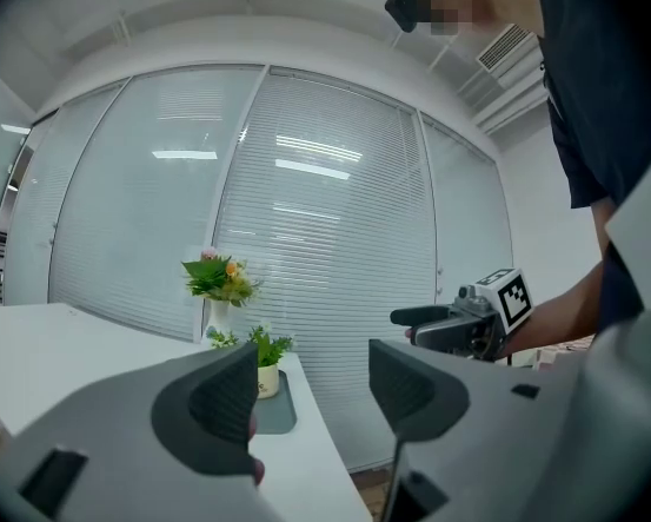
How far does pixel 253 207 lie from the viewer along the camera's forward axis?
0.613 m

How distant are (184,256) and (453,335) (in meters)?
0.748

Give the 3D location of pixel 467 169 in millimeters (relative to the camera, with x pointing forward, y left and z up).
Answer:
(985, -1015, 642)

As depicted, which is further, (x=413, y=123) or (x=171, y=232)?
(x=413, y=123)

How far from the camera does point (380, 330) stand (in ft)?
2.278

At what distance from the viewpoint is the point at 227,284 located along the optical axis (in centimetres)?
40.3

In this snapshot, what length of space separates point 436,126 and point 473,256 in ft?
3.049

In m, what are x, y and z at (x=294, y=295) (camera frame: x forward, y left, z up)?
(0.628, 0.110, -0.125)

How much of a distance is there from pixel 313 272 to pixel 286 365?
0.331 meters

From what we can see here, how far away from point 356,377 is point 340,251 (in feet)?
1.712

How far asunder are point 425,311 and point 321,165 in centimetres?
68.9

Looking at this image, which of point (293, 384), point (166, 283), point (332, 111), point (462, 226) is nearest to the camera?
point (293, 384)

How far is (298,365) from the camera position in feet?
1.642

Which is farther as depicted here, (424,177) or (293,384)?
(424,177)

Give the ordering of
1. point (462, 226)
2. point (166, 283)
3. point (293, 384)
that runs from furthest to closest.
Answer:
point (462, 226) > point (166, 283) > point (293, 384)

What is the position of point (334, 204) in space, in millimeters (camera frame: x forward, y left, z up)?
(697, -39, 229)

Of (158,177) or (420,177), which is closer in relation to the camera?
(158,177)

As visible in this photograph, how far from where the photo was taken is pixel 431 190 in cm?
83.9

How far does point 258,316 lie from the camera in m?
0.589

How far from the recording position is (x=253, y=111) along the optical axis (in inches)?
25.18

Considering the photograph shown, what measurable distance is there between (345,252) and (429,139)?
38.09 inches

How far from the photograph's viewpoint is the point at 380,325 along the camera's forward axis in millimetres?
697

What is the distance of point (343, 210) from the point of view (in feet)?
2.310
